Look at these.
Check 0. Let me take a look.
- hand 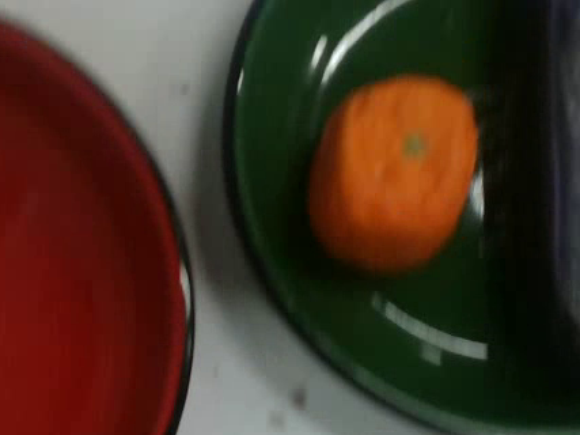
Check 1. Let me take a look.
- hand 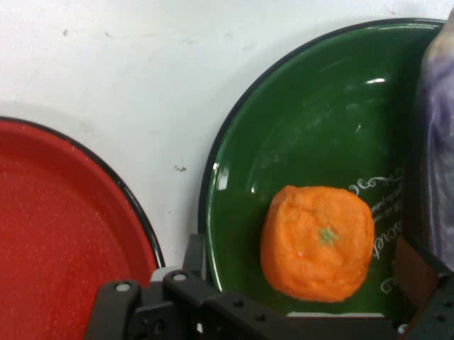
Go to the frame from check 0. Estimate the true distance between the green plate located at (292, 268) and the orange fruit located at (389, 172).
Approximately 0.052 metres
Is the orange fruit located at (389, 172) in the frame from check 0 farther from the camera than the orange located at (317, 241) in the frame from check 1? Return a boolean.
True
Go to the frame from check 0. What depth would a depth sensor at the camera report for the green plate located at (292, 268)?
Approximately 0.306 metres
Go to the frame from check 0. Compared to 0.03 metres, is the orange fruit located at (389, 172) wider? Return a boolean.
True
